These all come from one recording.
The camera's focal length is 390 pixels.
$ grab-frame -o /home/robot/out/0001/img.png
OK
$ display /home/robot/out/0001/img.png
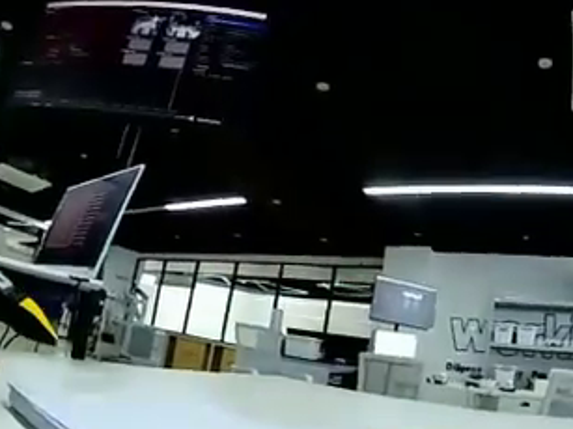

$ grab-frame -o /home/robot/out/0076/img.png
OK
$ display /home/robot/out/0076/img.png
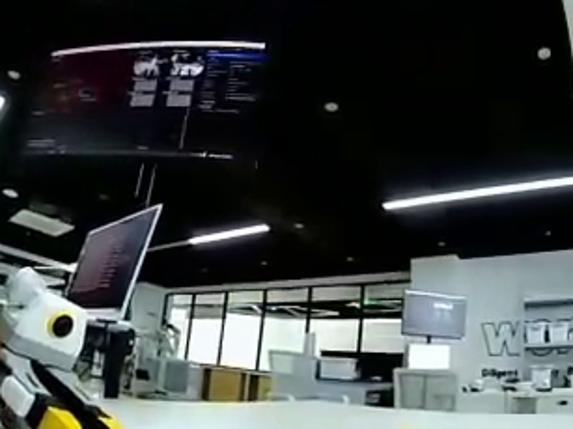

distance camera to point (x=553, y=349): 392 centimetres.
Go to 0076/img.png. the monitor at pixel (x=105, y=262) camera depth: 78 centimetres.
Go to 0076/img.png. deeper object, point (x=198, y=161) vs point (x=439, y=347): Point (x=439, y=347).
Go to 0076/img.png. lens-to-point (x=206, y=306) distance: 558 centimetres.
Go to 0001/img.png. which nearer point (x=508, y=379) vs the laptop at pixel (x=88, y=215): The laptop at pixel (x=88, y=215).
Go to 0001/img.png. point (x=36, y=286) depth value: 56 centimetres.
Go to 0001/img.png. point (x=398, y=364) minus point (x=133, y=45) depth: 168 centimetres.
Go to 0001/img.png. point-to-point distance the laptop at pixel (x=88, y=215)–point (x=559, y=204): 492 centimetres.
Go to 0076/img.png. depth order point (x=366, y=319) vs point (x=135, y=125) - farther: Point (x=366, y=319).
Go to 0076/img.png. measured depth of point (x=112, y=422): 26 centimetres.
